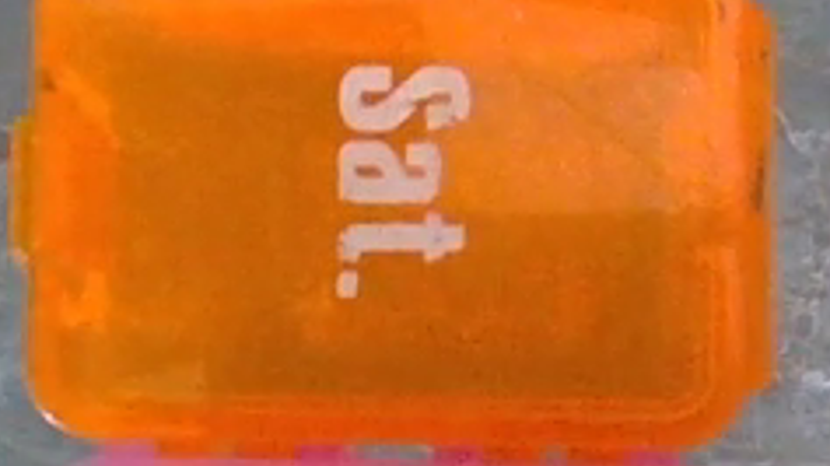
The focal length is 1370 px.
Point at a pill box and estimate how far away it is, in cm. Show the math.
Location: (372, 180)
Edges: (15, 183), (768, 183)
Size in pixels = 768 - 15 = 753 px
Physical size: about 4.0 cm
Depth = focal length * physical size / size in pixels = 1370 * 4.0 / 753 = 7.3 cm
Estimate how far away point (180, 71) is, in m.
0.07
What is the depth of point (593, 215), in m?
0.07
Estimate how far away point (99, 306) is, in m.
0.07
